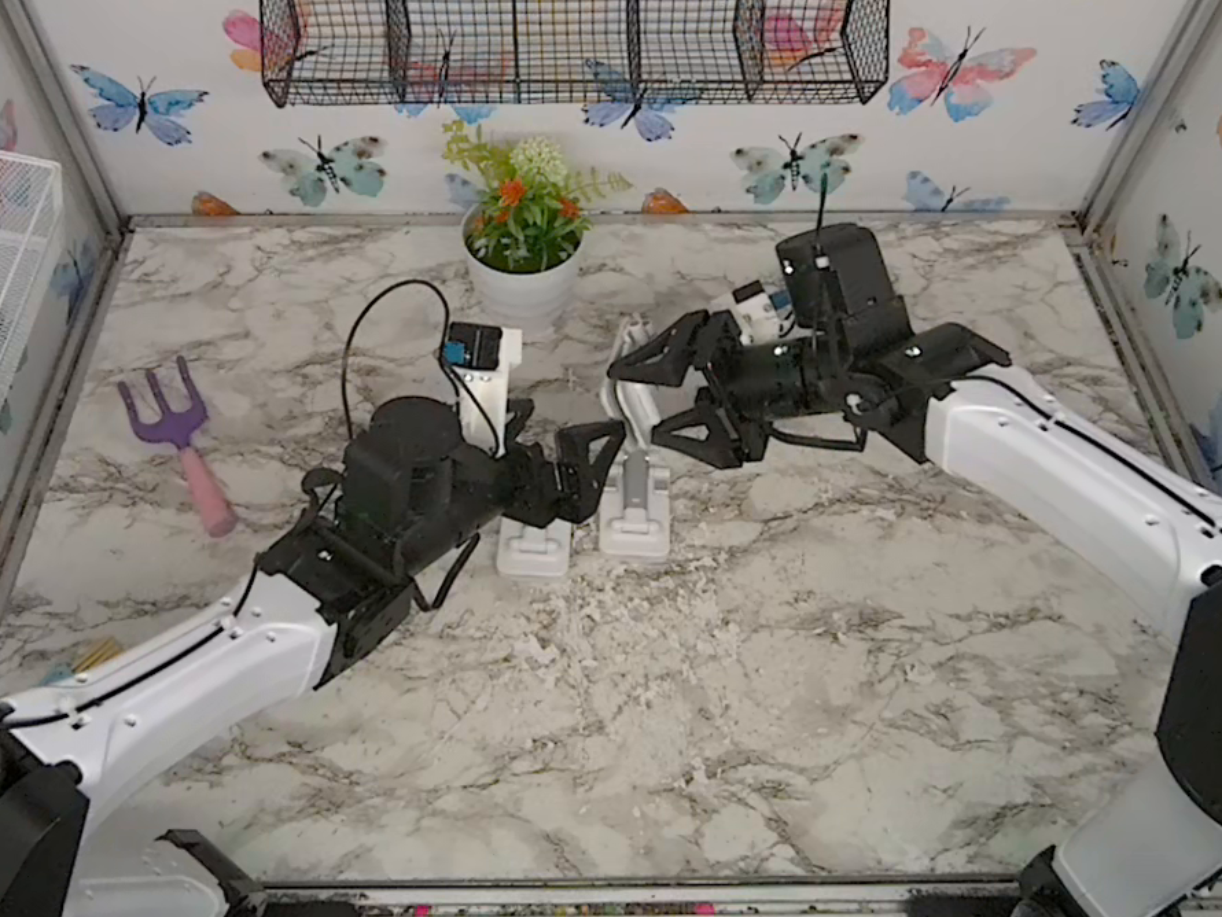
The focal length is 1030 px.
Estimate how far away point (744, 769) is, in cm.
84.6
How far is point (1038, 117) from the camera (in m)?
1.167
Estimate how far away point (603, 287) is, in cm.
117.6
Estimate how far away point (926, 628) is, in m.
0.919
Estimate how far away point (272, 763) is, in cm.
84.7
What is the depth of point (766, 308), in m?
0.812
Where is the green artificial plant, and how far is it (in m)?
(534, 218), 0.983 m
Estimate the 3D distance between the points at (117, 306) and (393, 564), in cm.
67.1
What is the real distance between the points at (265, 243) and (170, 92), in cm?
19.8
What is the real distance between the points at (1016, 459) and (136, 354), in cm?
89.2
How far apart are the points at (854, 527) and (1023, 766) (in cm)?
23.8
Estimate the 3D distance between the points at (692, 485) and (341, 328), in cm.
41.8
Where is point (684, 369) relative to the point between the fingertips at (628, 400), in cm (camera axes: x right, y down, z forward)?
3.6, -2.7, -7.0
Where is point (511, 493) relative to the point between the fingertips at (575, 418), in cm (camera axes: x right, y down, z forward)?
-4.7, 4.5, -8.6
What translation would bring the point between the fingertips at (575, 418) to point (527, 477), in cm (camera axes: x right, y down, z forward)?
-3.5, 3.1, -9.8
